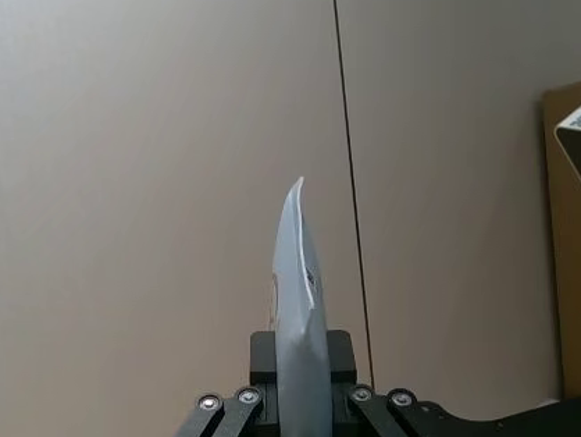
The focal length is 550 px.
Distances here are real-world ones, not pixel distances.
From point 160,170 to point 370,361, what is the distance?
1.092 feet

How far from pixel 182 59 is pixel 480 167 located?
0.479 metres

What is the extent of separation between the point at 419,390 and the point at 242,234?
1.090 ft

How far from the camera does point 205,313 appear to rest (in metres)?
0.499

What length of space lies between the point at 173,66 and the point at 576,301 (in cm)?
73.1

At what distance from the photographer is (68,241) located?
0.424m

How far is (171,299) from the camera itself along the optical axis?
47.8 centimetres

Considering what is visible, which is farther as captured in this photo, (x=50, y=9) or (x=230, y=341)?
(x=230, y=341)

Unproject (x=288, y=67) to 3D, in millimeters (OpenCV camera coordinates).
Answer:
(-2, -156, 577)

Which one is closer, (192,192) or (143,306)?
(143,306)

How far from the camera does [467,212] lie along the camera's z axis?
30.36 inches

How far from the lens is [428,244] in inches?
28.12

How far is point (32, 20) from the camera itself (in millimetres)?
418

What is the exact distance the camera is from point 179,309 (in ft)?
1.582

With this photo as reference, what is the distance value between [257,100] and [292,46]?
0.079 meters

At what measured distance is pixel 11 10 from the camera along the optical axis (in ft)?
1.343

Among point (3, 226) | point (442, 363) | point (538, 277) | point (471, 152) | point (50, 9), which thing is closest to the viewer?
point (3, 226)

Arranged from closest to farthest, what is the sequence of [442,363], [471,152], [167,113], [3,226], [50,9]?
1. [3,226]
2. [50,9]
3. [167,113]
4. [442,363]
5. [471,152]

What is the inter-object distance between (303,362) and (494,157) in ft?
2.422

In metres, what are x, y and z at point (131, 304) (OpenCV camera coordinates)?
(-0.134, 0.072, 0.454)

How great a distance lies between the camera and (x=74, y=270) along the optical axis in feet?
1.396

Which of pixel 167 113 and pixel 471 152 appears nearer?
pixel 167 113

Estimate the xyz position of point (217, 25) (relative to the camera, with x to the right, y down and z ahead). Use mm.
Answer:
(-69, -182, 525)
